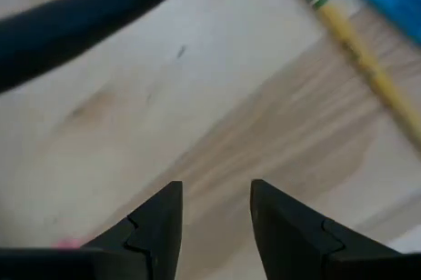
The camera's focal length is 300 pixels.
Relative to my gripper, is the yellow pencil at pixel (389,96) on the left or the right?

Right.

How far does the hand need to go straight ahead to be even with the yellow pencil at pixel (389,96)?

45 mm in the pointing direction.

